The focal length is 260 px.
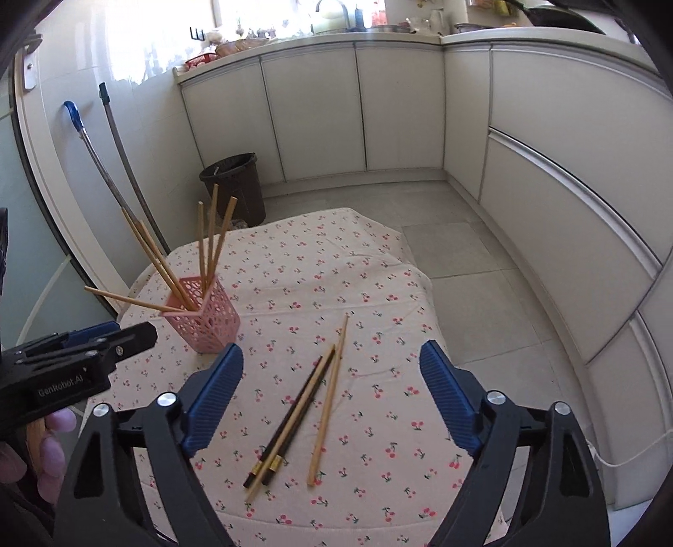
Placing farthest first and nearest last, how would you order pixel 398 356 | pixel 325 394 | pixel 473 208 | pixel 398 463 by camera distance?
pixel 473 208 > pixel 398 356 > pixel 325 394 > pixel 398 463

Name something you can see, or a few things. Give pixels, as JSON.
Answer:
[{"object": "counter", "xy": [336, 40]}]

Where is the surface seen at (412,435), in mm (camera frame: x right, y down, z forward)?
(91, 178, 244)

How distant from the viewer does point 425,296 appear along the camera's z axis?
401mm

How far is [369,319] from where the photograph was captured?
0.373m

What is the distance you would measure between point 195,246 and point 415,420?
59.3cm

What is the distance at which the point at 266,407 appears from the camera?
0.954 feet

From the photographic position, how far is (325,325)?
0.374 metres

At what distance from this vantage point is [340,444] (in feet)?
0.816

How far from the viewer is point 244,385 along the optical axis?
12.42 inches

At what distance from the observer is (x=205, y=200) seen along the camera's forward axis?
1.129m

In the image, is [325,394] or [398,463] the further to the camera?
[325,394]

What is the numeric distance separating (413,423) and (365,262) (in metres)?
0.277

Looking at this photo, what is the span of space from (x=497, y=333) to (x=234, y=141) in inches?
51.09

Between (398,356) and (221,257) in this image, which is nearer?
(398,356)

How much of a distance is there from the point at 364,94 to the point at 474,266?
847mm

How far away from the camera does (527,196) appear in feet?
1.891

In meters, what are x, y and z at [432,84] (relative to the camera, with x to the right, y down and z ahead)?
(0.454, -0.874, 0.864)
